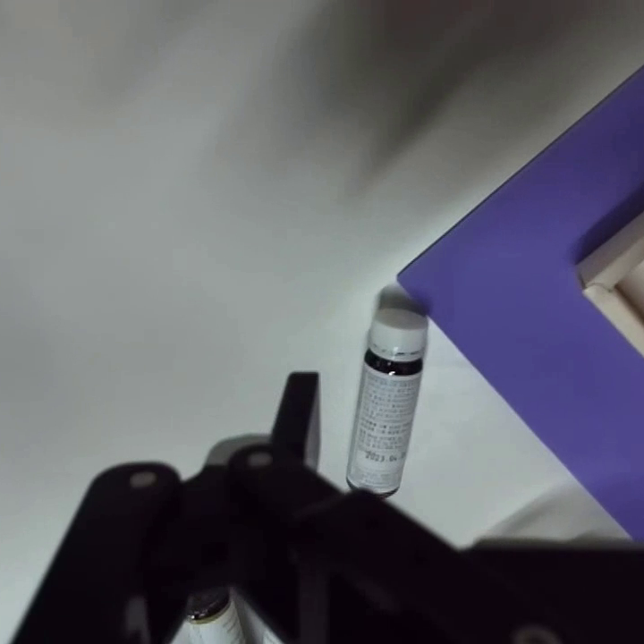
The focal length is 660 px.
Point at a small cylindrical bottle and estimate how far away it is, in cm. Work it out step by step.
Pixel: (398, 332)
Edges: (359, 397), (415, 406)
Apparent span = sqrt((415 - 359)**2 + (406 - 397)**2) = 57 px
True span ~ 2.3 cm
Depth = focal length * true span / apparent span = 660 * 2.3 / 57 = 26.6 cm
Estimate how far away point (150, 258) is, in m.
0.27
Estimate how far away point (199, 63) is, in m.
0.24
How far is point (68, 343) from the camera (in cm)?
29.1
